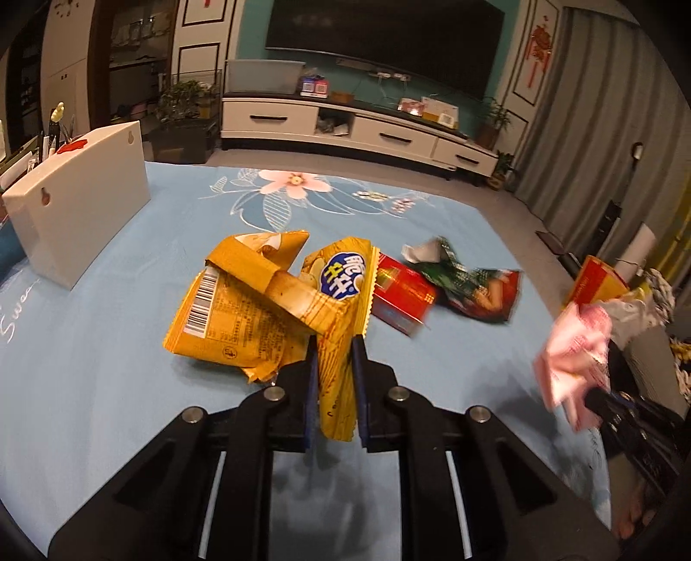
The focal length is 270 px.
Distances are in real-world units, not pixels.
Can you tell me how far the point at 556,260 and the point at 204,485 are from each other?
209.5 cm

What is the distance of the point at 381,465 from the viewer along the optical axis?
5.52 inches

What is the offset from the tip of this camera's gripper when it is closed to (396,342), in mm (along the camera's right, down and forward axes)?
(52, 20, 83)

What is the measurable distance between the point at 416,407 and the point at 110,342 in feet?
0.741

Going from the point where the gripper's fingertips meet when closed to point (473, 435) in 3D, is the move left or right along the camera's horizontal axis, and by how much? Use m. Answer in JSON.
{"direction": "right", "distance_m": 0.039}

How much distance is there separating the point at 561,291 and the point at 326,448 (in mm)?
1637

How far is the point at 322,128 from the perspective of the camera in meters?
1.533

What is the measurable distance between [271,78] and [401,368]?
174.1 cm

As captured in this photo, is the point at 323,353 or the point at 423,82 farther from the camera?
the point at 423,82

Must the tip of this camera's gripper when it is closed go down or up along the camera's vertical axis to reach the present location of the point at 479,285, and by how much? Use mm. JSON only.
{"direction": "up", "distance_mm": 26}

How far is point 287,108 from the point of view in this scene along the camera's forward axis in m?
1.355

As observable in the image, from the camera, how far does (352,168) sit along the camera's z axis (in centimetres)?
156.0

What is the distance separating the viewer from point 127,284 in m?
0.197

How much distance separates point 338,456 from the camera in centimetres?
14.2

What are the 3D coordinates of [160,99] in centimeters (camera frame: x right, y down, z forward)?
(-114.9, -117.3, 116.3)

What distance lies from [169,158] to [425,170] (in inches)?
68.98

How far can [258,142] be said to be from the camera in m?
1.527

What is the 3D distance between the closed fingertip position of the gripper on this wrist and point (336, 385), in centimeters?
2.4

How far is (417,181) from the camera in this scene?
1638 mm

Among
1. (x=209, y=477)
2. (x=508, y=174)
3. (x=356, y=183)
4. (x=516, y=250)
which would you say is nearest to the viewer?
(x=209, y=477)

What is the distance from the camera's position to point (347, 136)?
1573 millimetres

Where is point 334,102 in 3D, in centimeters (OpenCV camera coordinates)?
(-0.2, -107.6, 137.5)

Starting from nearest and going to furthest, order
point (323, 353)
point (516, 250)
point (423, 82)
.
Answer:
point (323, 353)
point (516, 250)
point (423, 82)

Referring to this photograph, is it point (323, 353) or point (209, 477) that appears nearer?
point (209, 477)

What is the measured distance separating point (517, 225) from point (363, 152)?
1237mm

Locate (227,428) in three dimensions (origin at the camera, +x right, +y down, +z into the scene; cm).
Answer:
(-3.2, 4.5, 6.6)

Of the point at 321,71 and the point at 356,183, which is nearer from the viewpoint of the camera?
the point at 356,183
